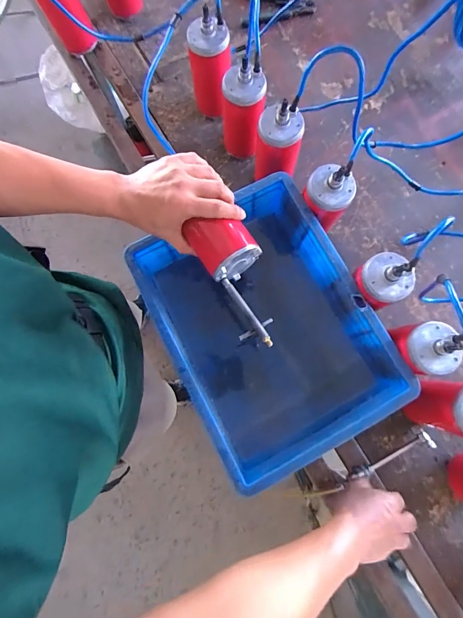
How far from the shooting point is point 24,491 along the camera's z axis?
248mm

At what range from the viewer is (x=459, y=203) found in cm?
67.2

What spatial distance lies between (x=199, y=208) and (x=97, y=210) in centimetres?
13.2

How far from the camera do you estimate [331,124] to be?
2.340 ft

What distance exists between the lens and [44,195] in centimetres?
40.6

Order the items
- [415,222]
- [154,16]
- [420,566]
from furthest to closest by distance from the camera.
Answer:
1. [154,16]
2. [415,222]
3. [420,566]

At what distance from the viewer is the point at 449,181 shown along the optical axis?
2.304ft

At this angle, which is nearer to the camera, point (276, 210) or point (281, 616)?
point (281, 616)

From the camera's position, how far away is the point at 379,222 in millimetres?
687

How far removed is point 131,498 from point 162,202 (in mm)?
1243

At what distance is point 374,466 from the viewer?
602 millimetres

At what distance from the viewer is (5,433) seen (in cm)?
24.7

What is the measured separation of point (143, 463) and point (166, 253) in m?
1.017

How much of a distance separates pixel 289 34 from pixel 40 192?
2.265ft

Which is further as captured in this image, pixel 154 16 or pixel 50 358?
pixel 154 16

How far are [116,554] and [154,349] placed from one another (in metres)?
0.682

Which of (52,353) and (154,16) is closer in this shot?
(52,353)

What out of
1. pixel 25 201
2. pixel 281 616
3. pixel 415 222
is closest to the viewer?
pixel 281 616

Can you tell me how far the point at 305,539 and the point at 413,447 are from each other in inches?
11.29

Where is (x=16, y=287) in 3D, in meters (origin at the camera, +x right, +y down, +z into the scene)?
(-0.190, -0.021, 0.307)

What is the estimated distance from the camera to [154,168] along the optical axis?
44.1 centimetres

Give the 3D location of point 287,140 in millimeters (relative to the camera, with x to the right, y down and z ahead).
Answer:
(90, -273, 526)

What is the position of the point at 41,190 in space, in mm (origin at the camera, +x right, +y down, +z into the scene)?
(-226, -144, 401)
